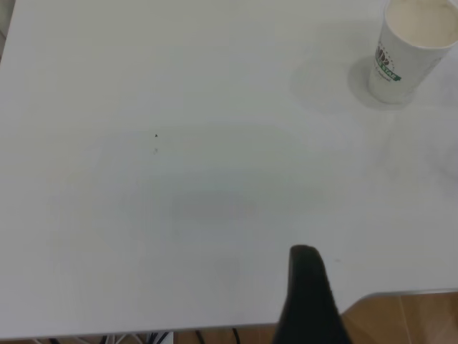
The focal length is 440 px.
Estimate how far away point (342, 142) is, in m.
0.55
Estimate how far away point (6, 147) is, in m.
0.55
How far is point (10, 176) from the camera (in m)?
0.54
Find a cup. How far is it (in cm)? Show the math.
Location: (410, 49)
Endpoints: (377, 42), (442, 57)
Apparent size = √((442 - 377)² + (57 - 42)²) = 67 px
Real size ≈ 7.1 cm
Distance = focal length · real size / apparent size = 440 · 7.1 / 67 = 46.6 cm
